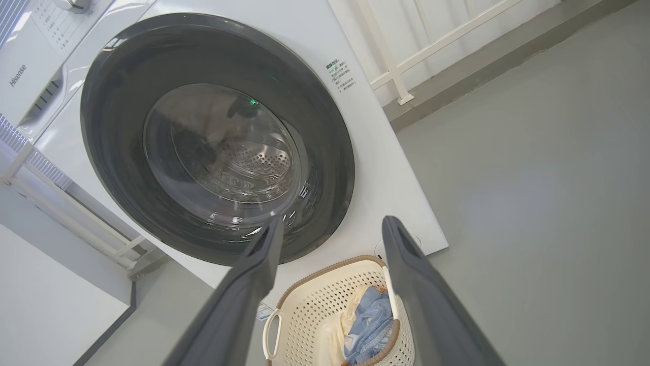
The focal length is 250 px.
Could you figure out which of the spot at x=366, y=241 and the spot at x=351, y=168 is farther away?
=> The spot at x=366, y=241
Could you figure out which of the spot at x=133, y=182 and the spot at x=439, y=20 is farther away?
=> The spot at x=439, y=20
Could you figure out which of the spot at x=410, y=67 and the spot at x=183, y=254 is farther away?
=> The spot at x=410, y=67
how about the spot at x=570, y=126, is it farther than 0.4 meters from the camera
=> Yes
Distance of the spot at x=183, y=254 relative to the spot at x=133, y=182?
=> 0.201 meters
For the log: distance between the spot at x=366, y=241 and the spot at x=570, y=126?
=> 0.614 meters
